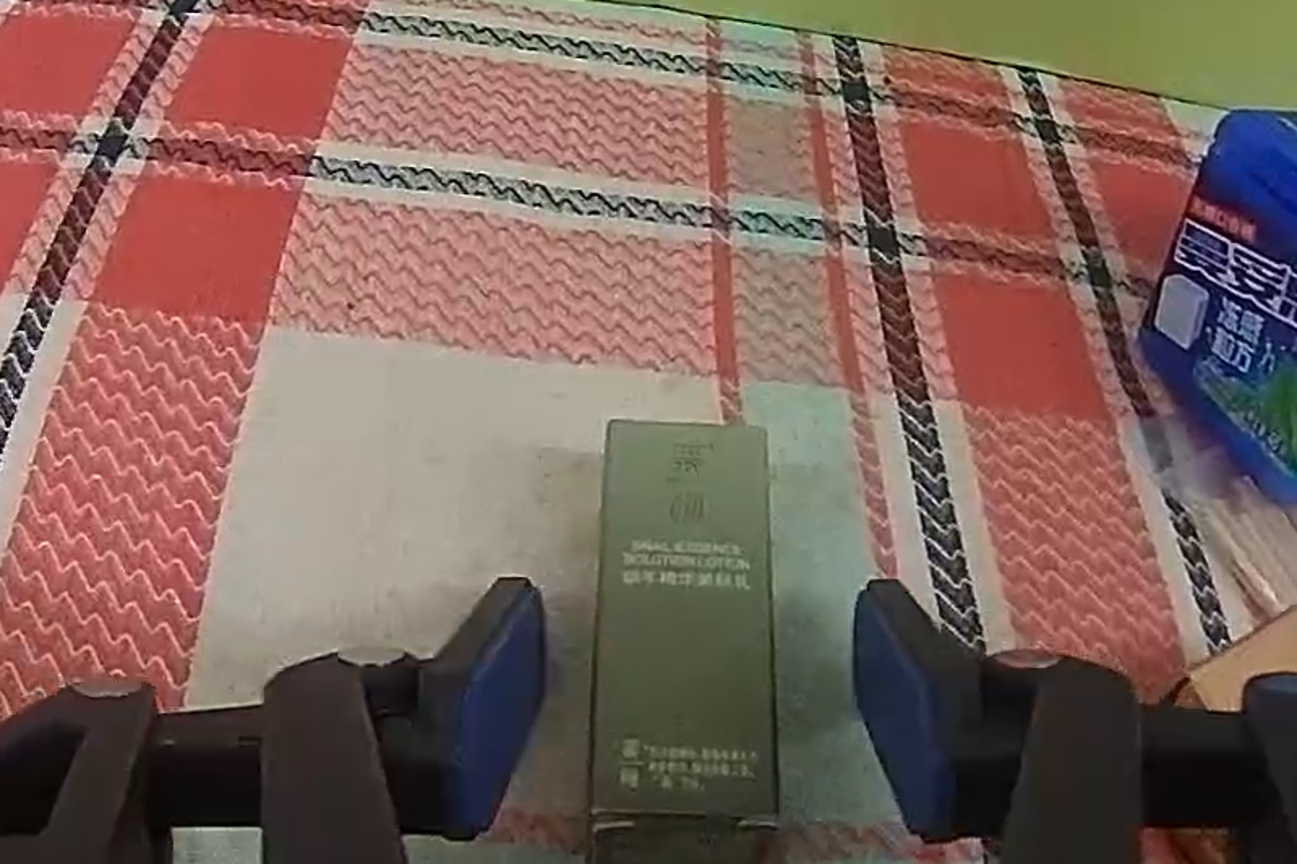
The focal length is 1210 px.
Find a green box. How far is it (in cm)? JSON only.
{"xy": [686, 764], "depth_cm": 12.7}
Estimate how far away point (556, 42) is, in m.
0.263
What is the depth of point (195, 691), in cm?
14.7
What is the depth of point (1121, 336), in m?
0.237
